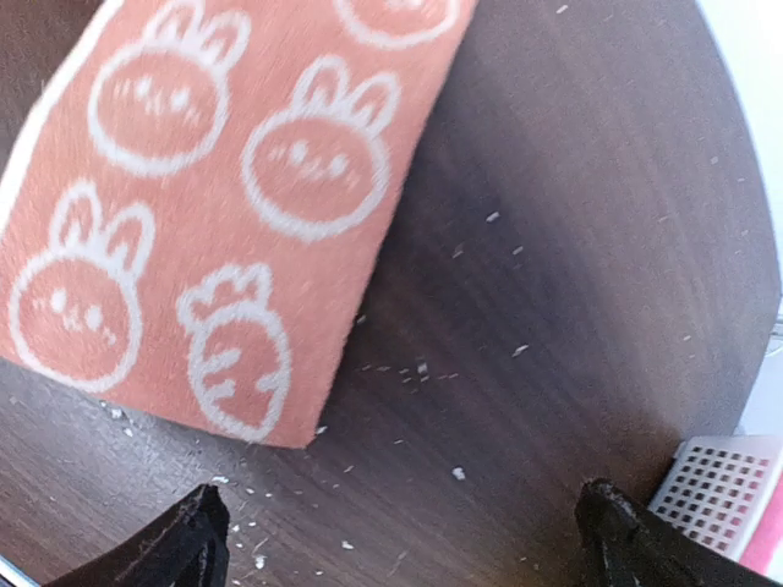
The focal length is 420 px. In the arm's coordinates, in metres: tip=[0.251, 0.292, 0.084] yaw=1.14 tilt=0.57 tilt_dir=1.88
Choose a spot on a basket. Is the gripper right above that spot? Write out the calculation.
Basket: at (722, 491)
Spot straight below the gripper: (322, 419)
Error right in the picture ≈ 0.277 m
Error up in the picture ≈ -0.108 m
Picture right, in the arm's axes = (cos(yaw), sin(yaw)) = (cos(1.14), sin(1.14)) = (0.418, 0.909)
Picture up, in the arm's axes = (-sin(yaw), cos(yaw)) = (-0.909, 0.418)
Move = error right × picture right + error up × picture up = 0.277 × (0.418, 0.909) + (-0.108) × (-0.909, 0.418) = (0.214, 0.207) m
Target = tip + move = (0.251, 0.292) + (0.214, 0.207) = (0.465, 0.499) m
Distance to move = √(0.214² + 0.207²) = 0.298 m
Lined up (within 0.02 m)? 0.298 ≥ 0.02, so no
